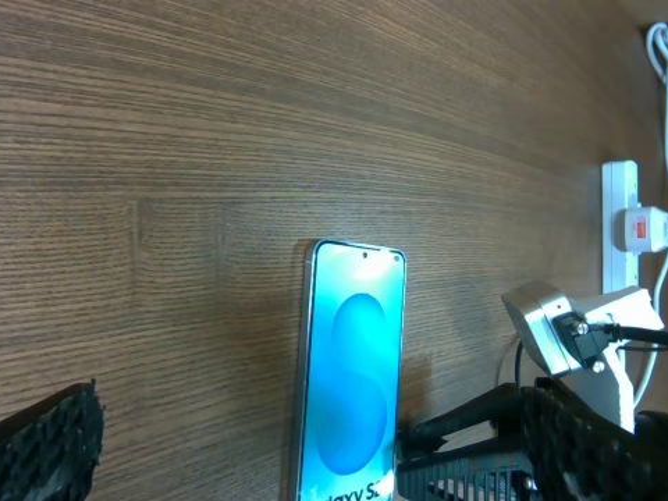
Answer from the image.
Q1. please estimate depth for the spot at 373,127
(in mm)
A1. 265 mm

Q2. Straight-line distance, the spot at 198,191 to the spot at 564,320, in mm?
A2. 172 mm

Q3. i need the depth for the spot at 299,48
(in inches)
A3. 9.0 in

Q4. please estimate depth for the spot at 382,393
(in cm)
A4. 25.2 cm

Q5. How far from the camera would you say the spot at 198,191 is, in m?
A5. 0.189 m

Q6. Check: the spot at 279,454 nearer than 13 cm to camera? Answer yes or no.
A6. no

